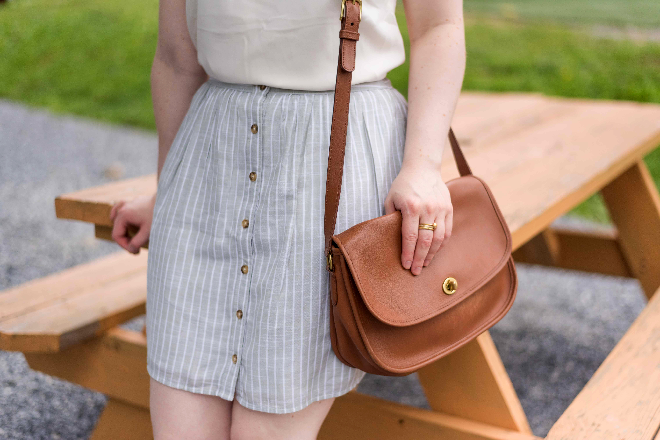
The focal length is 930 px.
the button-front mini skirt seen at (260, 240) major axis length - 1.4 feet
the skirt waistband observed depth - 4.2 feet
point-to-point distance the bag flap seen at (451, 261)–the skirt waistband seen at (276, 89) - 1.1 feet
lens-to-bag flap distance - 4.2 feet
